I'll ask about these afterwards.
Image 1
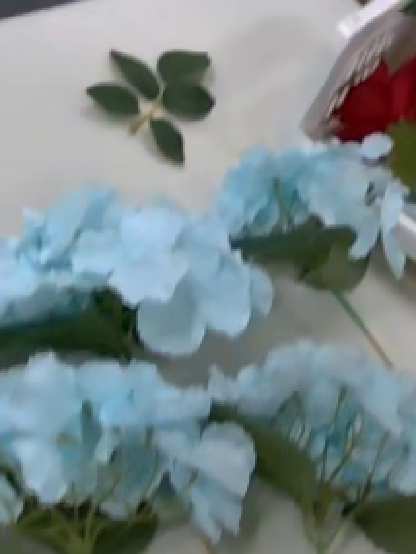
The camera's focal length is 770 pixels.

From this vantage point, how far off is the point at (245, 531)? 43.6 cm
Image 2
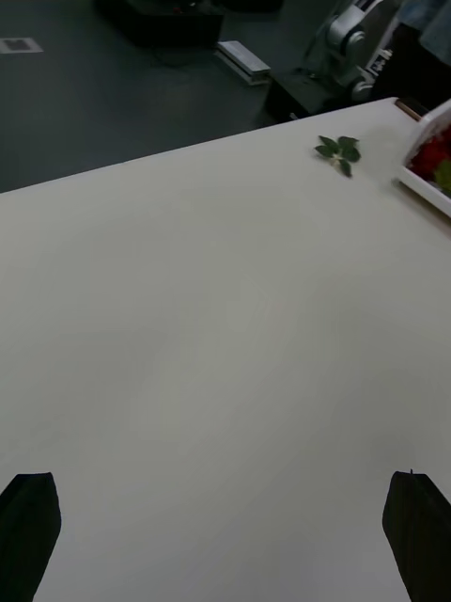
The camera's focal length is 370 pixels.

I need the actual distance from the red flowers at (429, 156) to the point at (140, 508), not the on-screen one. 78.1 cm
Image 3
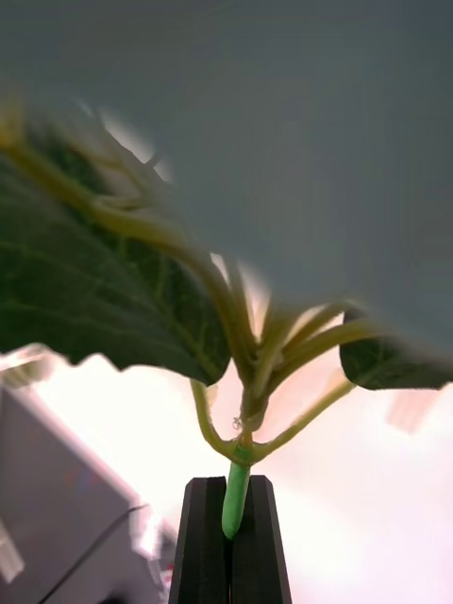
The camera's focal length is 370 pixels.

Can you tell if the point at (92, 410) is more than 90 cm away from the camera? no
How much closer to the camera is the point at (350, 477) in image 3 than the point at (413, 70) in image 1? 36.0 cm
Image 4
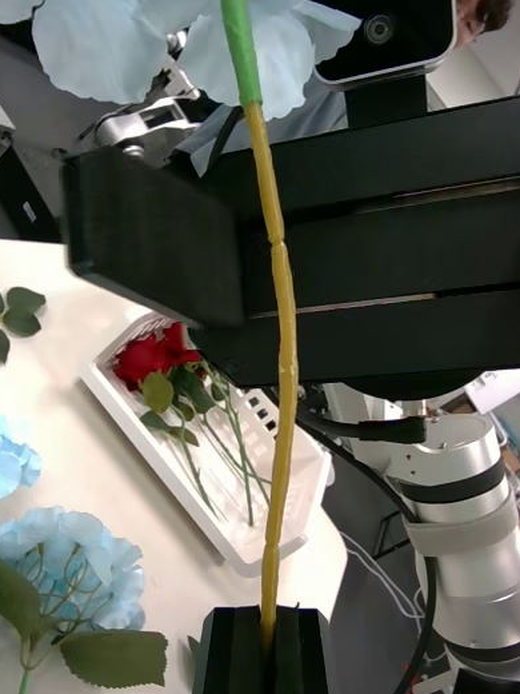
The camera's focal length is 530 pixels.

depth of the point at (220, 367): 14.4 cm
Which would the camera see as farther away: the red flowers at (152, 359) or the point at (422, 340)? the red flowers at (152, 359)
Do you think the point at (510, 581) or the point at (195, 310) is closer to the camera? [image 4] the point at (195, 310)
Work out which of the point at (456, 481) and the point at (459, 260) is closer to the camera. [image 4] the point at (459, 260)
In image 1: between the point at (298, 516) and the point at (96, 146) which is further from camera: the point at (96, 146)
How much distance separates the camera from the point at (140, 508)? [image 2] 30.9 cm
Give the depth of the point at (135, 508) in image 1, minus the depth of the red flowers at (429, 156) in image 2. -33.5 cm
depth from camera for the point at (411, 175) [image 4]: 12.7 cm
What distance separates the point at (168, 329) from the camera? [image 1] 40.6 cm
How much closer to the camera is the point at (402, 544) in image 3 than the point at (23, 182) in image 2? 115.2 cm
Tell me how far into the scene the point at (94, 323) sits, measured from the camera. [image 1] 40.4 cm
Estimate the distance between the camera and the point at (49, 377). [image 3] 62.2 cm
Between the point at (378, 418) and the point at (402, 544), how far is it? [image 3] 9.9 cm
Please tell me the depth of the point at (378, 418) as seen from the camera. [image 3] 30.0 cm
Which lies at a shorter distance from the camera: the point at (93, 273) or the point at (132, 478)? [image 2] the point at (132, 478)
